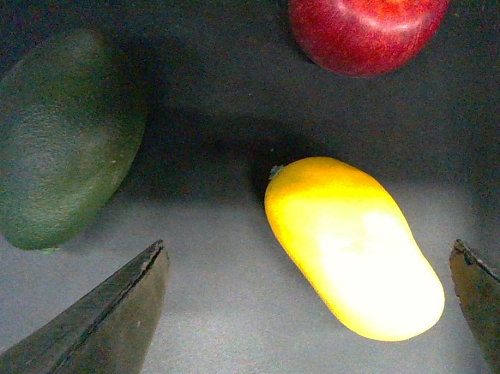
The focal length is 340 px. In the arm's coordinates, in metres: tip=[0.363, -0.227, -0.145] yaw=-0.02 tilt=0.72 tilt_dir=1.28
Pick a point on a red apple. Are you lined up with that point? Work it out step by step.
Red apple: pixel (363, 18)
Where the gripper would land if lowered straight down: (246, 239)
Error right in the picture ≈ 0.037 m
Error up in the picture ≈ 0.099 m
Picture right, in the arm's axes = (cos(yaw), sin(yaw)) = (cos(-0.02), sin(-0.02)) = (1.000, -0.020)
Picture up, in the arm's axes = (-sin(yaw), cos(yaw)) = (0.020, 1.000)
Move = error right · picture right + error up · picture up = 0.037 · (1.000, -0.020) + 0.099 · (0.020, 1.000) = (0.039, 0.098) m
Target = tip + move = (0.363, -0.227) + (0.039, 0.098) = (0.402, -0.129) m
Length of the move = √(0.039² + 0.098²) = 0.105 m
Lined up (within 0.02 m)? 0.105 ≥ 0.02, so no
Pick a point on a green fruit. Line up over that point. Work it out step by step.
Green fruit: pixel (73, 106)
Where the gripper would land if lowered straight down: (246, 239)
Error right in the picture ≈ -0.078 m
Error up in the picture ≈ 0.050 m
Picture right, in the arm's axes = (cos(yaw), sin(yaw)) = (cos(-0.02), sin(-0.02)) = (1.000, -0.020)
Picture up, in the arm's axes = (-sin(yaw), cos(yaw)) = (0.020, 1.000)
Move = error right · picture right + error up · picture up = -0.078 · (1.000, -0.020) + 0.050 · (0.020, 1.000) = (-0.077, 0.052) m
Target = tip + move = (0.363, -0.227) + (-0.077, 0.052) = (0.286, -0.175) m
Length of the move = √((-0.077)² + 0.052²) = 0.093 m
Lined up to begin with (within 0.02 m)? 0.093 ≥ 0.02, so no
